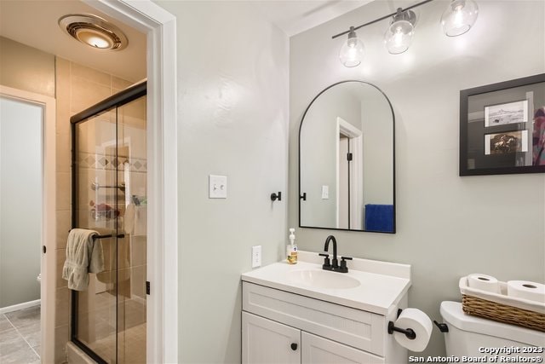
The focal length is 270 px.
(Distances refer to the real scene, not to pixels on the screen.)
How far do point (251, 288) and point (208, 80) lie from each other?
1.14m

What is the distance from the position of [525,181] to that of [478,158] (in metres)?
0.21

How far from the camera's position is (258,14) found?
5.71 ft

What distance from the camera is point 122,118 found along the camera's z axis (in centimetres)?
189

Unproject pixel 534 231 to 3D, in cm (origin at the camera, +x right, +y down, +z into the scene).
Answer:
(118, 22, 122)

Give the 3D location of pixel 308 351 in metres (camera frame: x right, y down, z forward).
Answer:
(0.17, 0.80, 1.27)

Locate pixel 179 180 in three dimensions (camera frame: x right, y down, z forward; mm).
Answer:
(-422, -8, 1224)

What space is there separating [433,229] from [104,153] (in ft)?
7.44

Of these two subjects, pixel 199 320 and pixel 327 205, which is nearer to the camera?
pixel 199 320

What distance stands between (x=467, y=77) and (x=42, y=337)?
3366 millimetres

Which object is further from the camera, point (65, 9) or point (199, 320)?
point (65, 9)

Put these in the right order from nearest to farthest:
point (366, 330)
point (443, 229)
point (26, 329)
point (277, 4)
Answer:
point (366, 330) < point (443, 229) < point (277, 4) < point (26, 329)

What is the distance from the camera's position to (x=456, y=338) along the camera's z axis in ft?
3.88

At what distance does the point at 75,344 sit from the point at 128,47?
92.8 inches

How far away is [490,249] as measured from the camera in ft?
4.29

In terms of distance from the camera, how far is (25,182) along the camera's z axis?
10.8 feet

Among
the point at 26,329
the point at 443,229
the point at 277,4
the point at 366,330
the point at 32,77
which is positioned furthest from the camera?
the point at 26,329

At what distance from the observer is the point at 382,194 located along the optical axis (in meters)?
1.61

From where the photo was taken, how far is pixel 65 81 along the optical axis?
2205 mm

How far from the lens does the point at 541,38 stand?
1.23 m

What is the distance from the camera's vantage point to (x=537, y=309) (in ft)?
3.33

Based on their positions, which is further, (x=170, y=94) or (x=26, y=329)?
(x=26, y=329)

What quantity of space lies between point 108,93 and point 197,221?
6.28 feet
